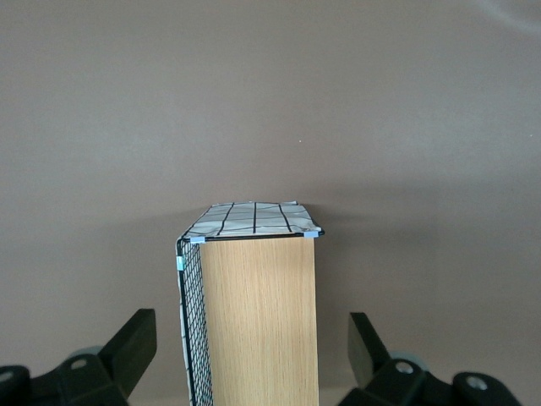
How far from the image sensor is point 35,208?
20.96 inches

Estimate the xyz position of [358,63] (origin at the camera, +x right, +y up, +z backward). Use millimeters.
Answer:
(135, 225, -511)

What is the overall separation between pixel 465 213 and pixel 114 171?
58.0cm

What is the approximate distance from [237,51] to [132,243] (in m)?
0.351

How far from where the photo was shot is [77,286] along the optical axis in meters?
0.545

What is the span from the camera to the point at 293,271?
1.111 ft

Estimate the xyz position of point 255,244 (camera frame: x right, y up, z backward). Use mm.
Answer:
(-18, -38, -338)

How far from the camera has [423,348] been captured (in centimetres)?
57.4

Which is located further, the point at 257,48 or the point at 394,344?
the point at 394,344

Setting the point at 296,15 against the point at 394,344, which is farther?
the point at 394,344

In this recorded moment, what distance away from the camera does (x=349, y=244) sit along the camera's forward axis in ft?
1.798

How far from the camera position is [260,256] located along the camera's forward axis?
33.5 cm

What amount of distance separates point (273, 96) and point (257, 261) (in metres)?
0.294

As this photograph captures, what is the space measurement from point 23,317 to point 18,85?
381 millimetres

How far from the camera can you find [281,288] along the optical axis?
34.2 cm

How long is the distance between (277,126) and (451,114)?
28.1cm

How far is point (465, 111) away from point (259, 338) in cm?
47.2

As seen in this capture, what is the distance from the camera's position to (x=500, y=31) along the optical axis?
0.510m

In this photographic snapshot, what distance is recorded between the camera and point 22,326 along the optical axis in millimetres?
553

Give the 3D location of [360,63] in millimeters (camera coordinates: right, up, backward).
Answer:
(137, 225, -511)
